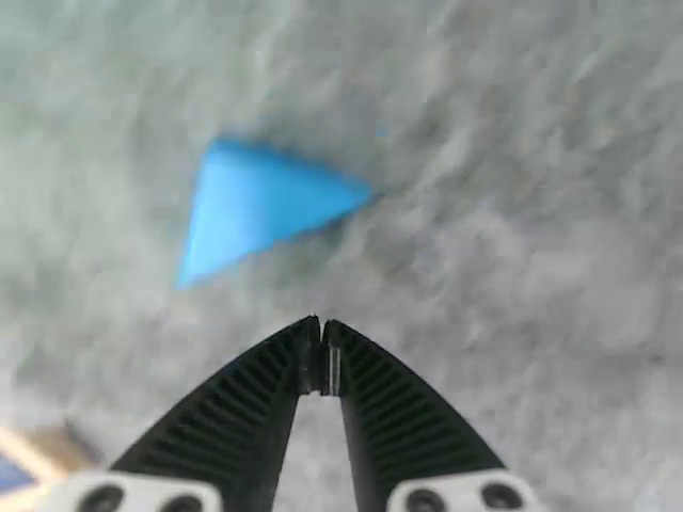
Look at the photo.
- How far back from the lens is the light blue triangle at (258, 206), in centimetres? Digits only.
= 11.2
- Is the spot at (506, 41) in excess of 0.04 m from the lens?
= Yes.
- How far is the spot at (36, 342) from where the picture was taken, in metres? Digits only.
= 0.134
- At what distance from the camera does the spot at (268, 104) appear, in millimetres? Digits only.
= 100
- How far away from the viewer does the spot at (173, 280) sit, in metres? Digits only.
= 0.123
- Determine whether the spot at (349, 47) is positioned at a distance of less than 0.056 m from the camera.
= No.
